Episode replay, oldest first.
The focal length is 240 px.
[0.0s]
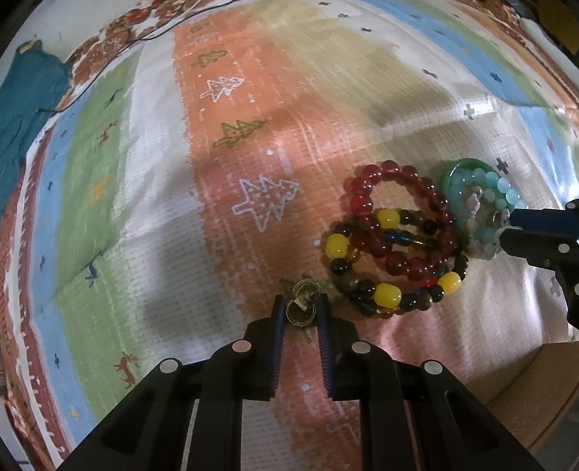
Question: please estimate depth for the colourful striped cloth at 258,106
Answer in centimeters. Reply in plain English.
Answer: Roughly 17.0 centimeters from the viewpoint.

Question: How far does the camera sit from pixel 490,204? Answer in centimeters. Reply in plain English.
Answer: That's 12.7 centimeters.

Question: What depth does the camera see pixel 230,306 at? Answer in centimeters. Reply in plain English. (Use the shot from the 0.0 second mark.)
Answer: I'd say 12.5 centimeters.

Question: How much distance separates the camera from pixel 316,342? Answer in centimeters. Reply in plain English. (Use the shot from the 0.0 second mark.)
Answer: The depth is 11.4 centimeters.

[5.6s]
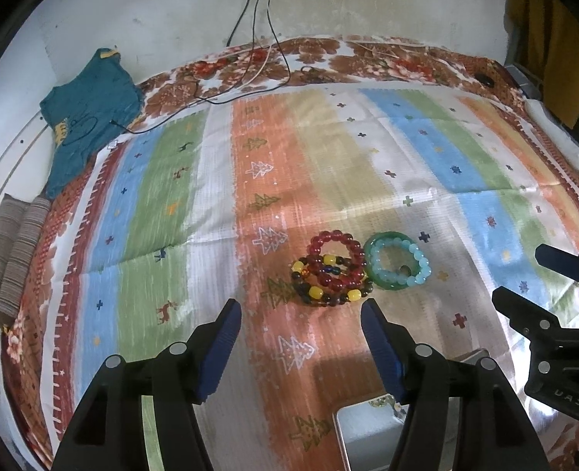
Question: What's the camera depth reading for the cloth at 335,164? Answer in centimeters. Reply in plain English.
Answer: That's 35.1 centimeters.

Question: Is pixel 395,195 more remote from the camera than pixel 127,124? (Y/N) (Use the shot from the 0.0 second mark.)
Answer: N

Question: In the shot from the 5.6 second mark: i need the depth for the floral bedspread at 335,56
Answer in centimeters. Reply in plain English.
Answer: The camera is 60.7 centimeters from the floral bedspread at 335,56.

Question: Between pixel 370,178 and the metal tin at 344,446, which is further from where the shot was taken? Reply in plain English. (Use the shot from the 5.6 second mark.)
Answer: Pixel 370,178 lies farther out.

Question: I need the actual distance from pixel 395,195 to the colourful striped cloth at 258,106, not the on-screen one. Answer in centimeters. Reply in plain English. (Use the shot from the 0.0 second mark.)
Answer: It comes to 12.4 centimeters.

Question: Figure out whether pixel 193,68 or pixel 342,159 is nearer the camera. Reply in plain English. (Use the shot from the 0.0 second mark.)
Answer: Pixel 342,159, it seems.

